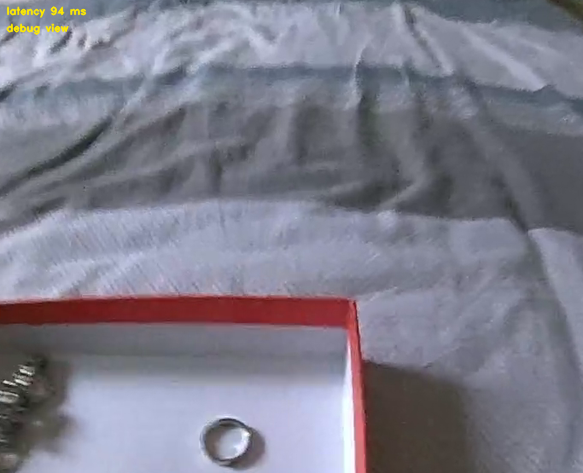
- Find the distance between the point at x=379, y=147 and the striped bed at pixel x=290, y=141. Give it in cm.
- about 6.4 centimetres
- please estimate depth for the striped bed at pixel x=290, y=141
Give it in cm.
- about 38.4 centimetres
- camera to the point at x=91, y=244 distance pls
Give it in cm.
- about 30.2 centimetres
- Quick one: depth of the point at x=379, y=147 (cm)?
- about 37.7 centimetres
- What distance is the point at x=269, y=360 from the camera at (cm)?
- about 22.4 centimetres
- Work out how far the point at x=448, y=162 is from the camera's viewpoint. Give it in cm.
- about 36.3 centimetres
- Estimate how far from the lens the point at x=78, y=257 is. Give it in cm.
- about 29.4 centimetres
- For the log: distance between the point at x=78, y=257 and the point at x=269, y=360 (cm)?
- about 14.2 centimetres
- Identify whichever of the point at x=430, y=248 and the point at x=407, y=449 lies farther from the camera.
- the point at x=430, y=248
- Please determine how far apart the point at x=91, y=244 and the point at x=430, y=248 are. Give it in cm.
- about 19.7 centimetres
